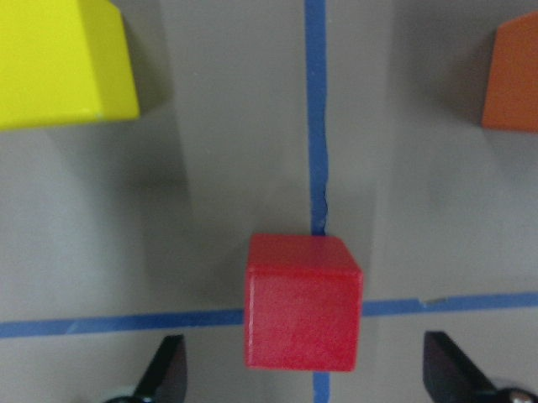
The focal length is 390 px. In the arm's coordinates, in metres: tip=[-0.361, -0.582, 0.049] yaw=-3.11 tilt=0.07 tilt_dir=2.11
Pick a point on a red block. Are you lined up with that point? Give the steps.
Red block: pixel (304, 302)
Where the gripper would land: (300, 336)
Error right in the picture: about 0.003 m
Error up in the picture: about 0.016 m
Picture right, in the arm's axes = (cos(yaw), sin(yaw)) = (cos(-3.11), sin(-3.11)) = (-1.000, -0.032)
Picture up, in the arm's axes = (-sin(yaw), cos(yaw)) = (0.032, -1.000)
Move = error right * picture right + error up * picture up = 0.003 * (-1.000, -0.032) + 0.016 * (0.032, -1.000) = (-0.002, -0.016) m
New position = tip + move = (-0.361, -0.582) + (-0.002, -0.016) = (-0.363, -0.598) m
Length of the move = sqrt((-0.002)^2 + (-0.016)^2) = 0.016 m
Lined up (within 0.02 m)? 0.016 < 0.02, so yes
